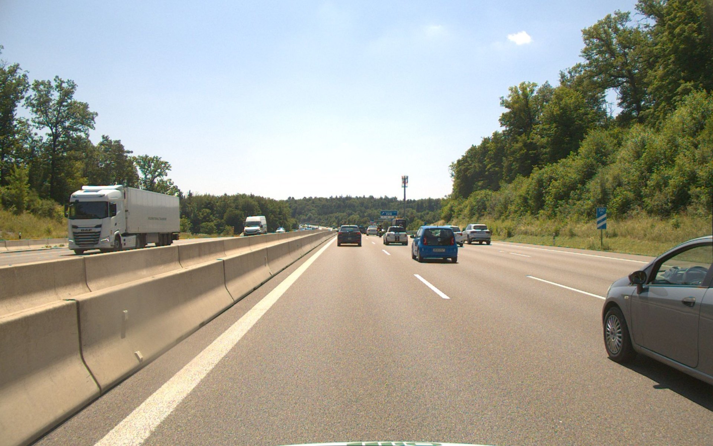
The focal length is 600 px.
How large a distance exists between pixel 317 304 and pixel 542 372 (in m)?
5.88

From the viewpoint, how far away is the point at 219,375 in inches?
239

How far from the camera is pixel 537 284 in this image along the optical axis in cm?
1569

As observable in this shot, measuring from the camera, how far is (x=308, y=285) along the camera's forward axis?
15.1 meters

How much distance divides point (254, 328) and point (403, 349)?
8.30 feet

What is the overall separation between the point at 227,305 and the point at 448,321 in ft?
12.7

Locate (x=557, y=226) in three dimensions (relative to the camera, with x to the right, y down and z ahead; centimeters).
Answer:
(1825, 67, 5617)

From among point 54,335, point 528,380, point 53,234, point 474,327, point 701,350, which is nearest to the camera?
point 54,335

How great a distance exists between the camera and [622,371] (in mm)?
6382

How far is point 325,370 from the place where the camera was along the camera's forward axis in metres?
6.29

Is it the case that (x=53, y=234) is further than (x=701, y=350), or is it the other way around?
(x=53, y=234)

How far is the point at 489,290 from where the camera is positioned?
14.2 metres

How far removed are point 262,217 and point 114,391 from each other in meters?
69.2

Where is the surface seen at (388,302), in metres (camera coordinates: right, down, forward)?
(0.53, 1.57, 11.89)

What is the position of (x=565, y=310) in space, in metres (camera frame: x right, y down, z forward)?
(3.68, 1.57, 10.84)

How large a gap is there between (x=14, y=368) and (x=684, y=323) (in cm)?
554

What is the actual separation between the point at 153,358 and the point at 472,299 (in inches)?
295

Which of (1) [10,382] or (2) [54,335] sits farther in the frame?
(2) [54,335]

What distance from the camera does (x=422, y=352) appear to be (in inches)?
286

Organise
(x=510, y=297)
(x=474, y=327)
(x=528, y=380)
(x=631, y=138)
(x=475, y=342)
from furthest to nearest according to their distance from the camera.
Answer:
1. (x=631, y=138)
2. (x=510, y=297)
3. (x=474, y=327)
4. (x=475, y=342)
5. (x=528, y=380)

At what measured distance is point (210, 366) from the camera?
21.3 feet

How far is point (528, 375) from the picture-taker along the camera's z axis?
614cm

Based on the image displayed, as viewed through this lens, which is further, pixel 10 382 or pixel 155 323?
pixel 155 323
